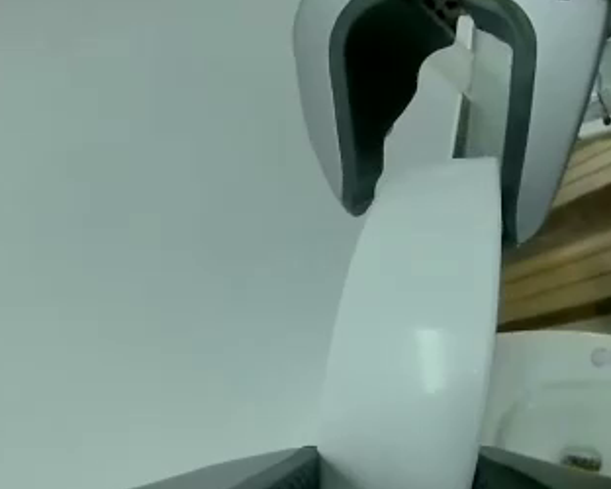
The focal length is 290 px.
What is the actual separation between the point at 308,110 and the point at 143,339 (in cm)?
52.1

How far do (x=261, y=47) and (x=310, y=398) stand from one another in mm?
1066

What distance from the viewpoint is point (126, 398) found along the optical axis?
449 millimetres

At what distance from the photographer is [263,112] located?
845 mm

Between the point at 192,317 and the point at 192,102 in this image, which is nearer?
the point at 192,317

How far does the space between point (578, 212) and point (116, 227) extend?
129.2 centimetres

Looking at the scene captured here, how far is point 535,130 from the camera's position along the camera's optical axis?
0.077m

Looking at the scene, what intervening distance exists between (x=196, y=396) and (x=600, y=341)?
0.673 m

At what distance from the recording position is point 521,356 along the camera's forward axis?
36.1cm

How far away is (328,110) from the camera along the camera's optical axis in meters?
0.126

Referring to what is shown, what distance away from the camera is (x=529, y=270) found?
85.0 cm

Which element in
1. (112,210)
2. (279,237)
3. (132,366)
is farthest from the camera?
(279,237)

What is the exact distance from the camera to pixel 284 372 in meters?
0.578

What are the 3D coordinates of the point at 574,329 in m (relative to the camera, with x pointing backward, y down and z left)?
(-0.634, 0.230, -0.809)

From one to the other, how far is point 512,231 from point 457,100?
6.433ft

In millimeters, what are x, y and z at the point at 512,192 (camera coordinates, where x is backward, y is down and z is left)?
(-89, -21, -71)

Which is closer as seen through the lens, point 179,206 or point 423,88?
point 179,206

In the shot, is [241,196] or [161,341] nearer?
[161,341]

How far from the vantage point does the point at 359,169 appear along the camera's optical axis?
0.415 feet

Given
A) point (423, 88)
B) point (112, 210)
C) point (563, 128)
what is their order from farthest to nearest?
point (423, 88), point (112, 210), point (563, 128)

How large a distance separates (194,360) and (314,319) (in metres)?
0.267

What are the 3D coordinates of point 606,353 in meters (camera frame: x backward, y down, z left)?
(-0.254, 0.134, -0.407)

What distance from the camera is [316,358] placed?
24.30 inches
